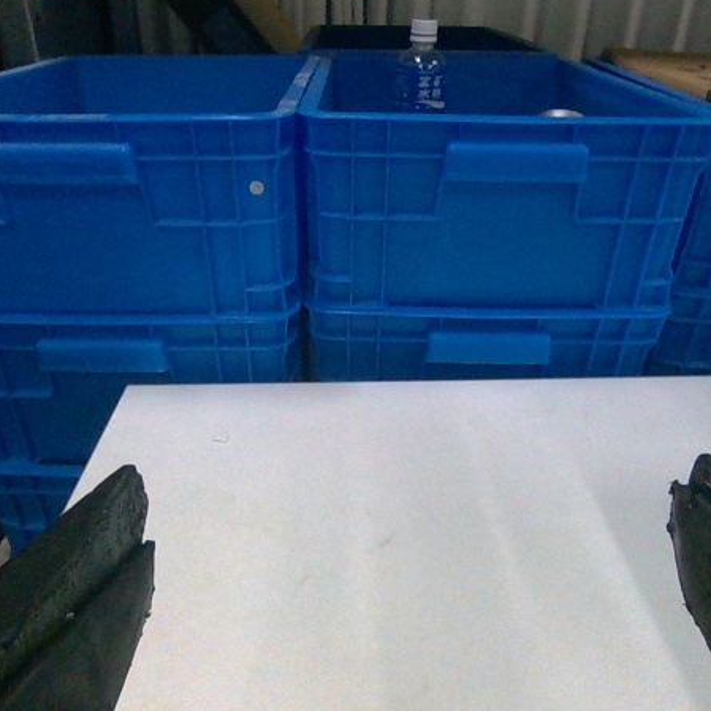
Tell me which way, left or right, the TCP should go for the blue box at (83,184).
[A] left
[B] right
[A]
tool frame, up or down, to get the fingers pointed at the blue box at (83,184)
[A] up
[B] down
[B]
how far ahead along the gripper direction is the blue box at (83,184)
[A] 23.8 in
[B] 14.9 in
[B]
